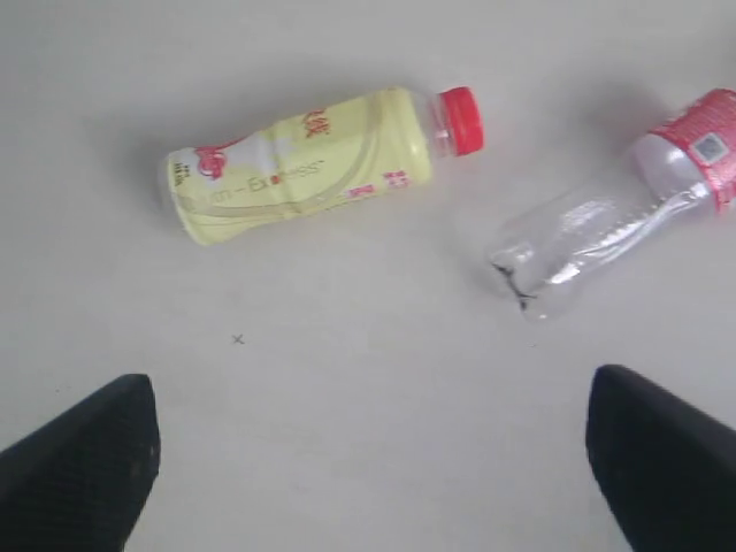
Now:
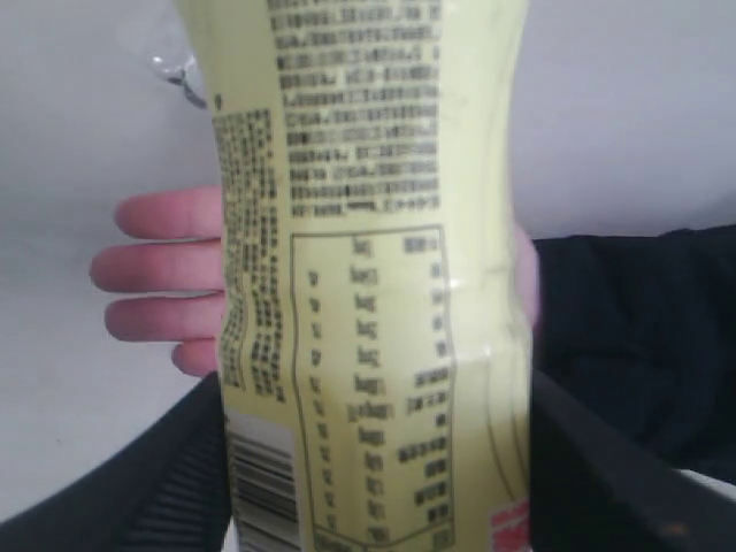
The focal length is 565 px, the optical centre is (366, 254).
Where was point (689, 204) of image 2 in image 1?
out of view
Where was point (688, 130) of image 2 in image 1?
out of view
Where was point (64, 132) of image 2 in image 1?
[379, 264]
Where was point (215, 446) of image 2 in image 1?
on the gripper
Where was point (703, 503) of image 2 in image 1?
on the gripper
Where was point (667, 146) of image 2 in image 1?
out of view
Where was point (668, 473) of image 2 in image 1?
on the gripper
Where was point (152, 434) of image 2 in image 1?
on the gripper
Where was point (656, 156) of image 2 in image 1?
out of view
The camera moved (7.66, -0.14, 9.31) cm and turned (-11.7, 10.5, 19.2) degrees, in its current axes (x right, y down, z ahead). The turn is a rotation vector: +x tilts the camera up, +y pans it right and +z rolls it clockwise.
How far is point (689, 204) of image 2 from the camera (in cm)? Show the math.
Same point in image 1: out of view, so can't triangulate
Depth by eye ≈ 29.4 cm
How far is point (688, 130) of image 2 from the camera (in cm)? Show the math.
Same point in image 1: out of view, so can't triangulate
Depth by eye ≈ 29.0 cm
